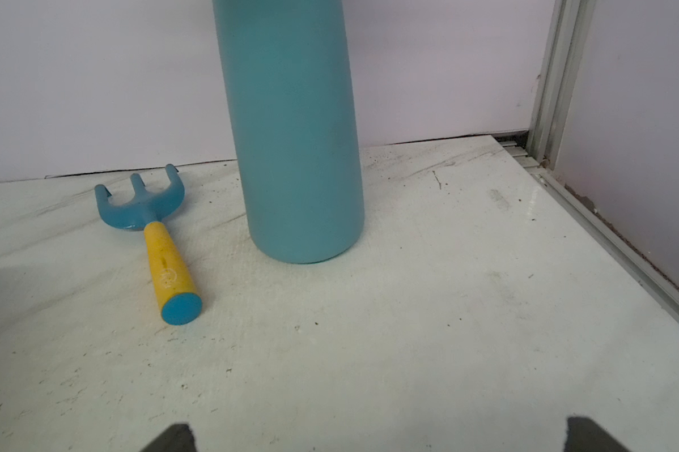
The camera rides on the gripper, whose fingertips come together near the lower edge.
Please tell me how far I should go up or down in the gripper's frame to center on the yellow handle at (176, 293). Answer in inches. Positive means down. 2.5
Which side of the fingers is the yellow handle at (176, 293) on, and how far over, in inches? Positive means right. -5.3
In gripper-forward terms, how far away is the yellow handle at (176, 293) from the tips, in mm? 143
